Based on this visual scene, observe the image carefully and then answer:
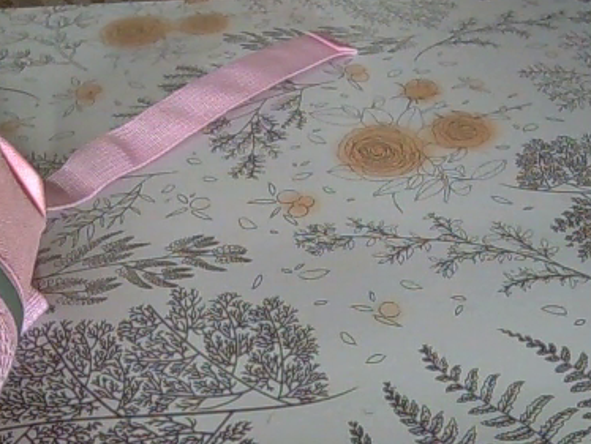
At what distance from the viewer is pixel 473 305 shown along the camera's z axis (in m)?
0.216

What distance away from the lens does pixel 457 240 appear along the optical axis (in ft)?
0.789

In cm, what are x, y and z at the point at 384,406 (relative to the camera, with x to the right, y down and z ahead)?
(2.8, 5.8, 18.9)

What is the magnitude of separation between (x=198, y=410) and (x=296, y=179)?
11.6 cm

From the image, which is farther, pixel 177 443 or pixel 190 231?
pixel 190 231

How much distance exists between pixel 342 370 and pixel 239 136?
0.137 metres

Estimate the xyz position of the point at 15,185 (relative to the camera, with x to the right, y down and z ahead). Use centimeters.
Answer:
(-9.1, -1.1, 20.6)

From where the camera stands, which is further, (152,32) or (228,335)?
(152,32)

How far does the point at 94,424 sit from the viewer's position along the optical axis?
0.621 ft

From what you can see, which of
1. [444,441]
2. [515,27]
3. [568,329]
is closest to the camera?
[444,441]

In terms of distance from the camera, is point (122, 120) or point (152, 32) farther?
point (152, 32)

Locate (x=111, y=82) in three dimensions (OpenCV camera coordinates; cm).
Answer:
(-9.6, -7.2, 33.6)

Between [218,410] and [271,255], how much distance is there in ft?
0.224

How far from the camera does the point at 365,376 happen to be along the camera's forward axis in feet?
0.646

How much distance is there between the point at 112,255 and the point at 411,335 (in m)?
0.119

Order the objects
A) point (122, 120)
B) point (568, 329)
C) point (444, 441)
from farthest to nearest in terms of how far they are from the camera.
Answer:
point (122, 120) > point (568, 329) > point (444, 441)

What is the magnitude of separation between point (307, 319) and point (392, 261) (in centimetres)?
4.3

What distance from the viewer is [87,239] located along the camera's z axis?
0.250 meters

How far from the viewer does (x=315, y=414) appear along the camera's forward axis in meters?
0.188

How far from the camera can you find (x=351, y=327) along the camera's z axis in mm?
212

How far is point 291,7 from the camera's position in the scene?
393 mm

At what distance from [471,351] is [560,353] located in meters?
0.030

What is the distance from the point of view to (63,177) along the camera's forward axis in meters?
0.271
